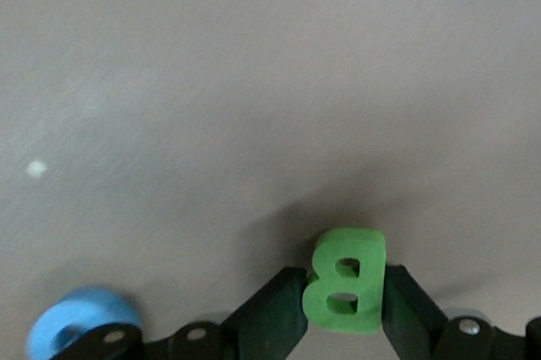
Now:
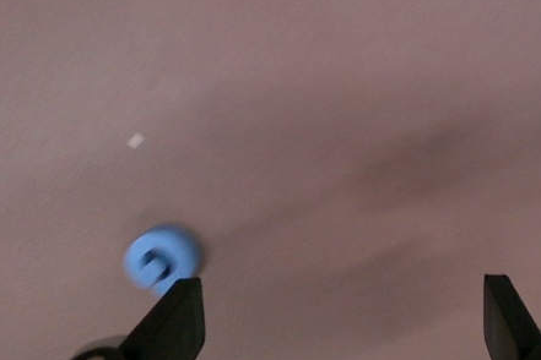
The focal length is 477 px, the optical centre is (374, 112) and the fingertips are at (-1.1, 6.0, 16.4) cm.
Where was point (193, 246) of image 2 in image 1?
[129, 316]
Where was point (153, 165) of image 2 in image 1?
[65, 203]
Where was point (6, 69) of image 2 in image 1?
out of view
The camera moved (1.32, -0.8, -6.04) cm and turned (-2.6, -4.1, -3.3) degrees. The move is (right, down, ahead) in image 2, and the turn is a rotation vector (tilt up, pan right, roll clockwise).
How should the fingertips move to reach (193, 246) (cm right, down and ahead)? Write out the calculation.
Same point in image 1: (129, 316)
Lens distortion: small
Without the rotation = (129, 316) rotated by (2.6, 4.1, 3.3) degrees = (164, 272)
Parallax in x = 164 - 193 = -29 px
Pixels from centre = 164 - 374 = -210 px
Depth = (focal length × move right - pixels from centre × move ahead) / parallax = (477 × 1.32 - (-210) × (-6.04)) / (-29) = (629.64 - 1268.4) / (-29) = -638.76 / (-29) = 22.0 cm
Right of the camera = (x - centre x) × depth / focal length = (193 - 374) × 22.0 / 477 = -8.3 cm
Down from the camera = (y - centre y) × depth / focal length = (246 - 112) × 22.0 / 477 = 6.2 cm
From the fingertips = (right, down, depth) - fingertips = (-8.3, 6.2, 22.0) - (-1.1, 6.0, 16.4) = (-7.2, 0.2, 5.6) cm
Between the fingers? no
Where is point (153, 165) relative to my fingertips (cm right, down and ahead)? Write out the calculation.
Same point in image 1: (65, 203)
Lens distortion: small
Without the rotation = (65, 203) rotated by (2.6, 4.1, 3.3) degrees = (109, 161)
Parallax in x = 109 - 153 = -44 px
Pixels from centre = 109 - 374 = -265 px
Depth = (focal length × move right - pixels from centre × move ahead) / parallax = (477 × 1.32 - (-265) × (-6.04)) / (-44) = (629.64 - 1600.6) / (-44) = -970.96 / (-44) = 22.1 cm
Right of the camera = (x - centre x) × depth / focal length = (153 - 374) × 22.1 / 477 = -10.2 cm
Down from the camera = (y - centre y) × depth / focal length = (165 - 112) × 22.1 / 477 = 2.5 cm
From the fingertips = (right, down, depth) - fingertips = (-10.2, 2.5, 22.1) - (-1.1, 6.0, 16.4) = (-9.1, -3.5, 5.7) cm
Between the fingers? no
